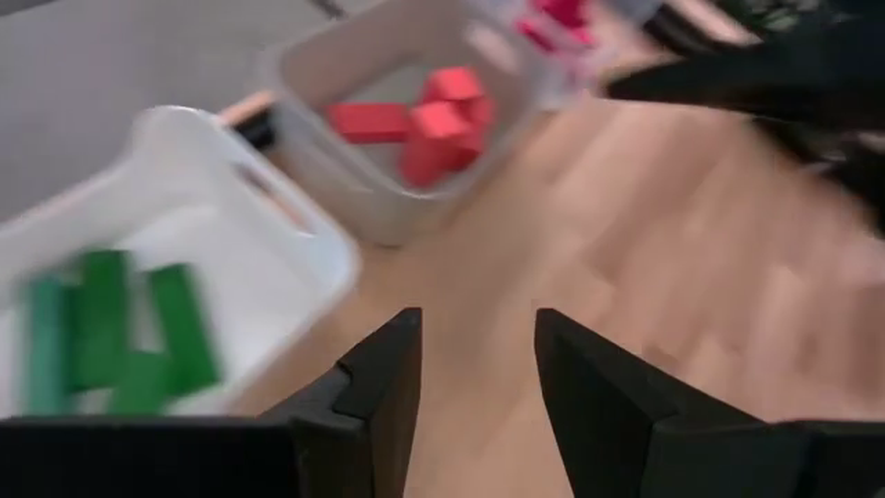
In gripper-forward terms, how far away is the green bar block near column 195, row 374 from the tips? Measure in centimeters.
=> about 10.7cm
In gripper-forward terms, how far away is the red block near column 369, row 123 from the tips? Measure in centimeters.
=> about 26.7cm
In order to align with the red block near column 369, row 123, should the arm translate left or right?
=> left
Calculate the tool-frame translation, excluding approach, that aligns the gripper with the green bar block near column 195, row 374. Measure in centimeters.
=> left: 14.6cm, down: 8.9cm
